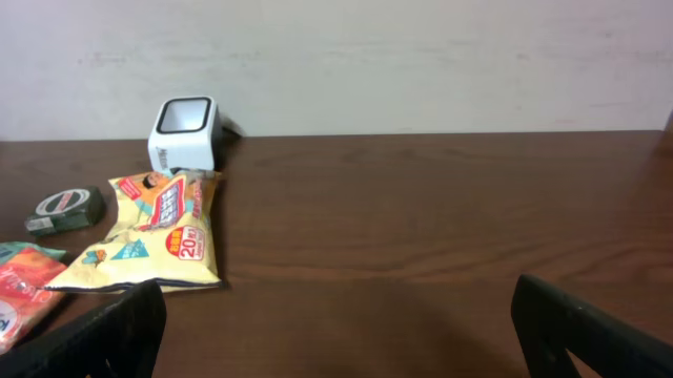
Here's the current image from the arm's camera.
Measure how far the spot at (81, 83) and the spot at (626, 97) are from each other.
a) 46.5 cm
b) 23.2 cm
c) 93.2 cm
c) 93.2 cm
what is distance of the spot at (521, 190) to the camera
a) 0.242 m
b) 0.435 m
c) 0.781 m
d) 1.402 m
b) 0.435 m
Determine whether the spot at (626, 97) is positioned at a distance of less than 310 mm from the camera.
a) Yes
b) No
b) No
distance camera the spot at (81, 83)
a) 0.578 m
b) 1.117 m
a) 0.578 m
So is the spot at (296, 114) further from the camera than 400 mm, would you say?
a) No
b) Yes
b) Yes
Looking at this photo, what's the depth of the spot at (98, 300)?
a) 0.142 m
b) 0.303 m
b) 0.303 m
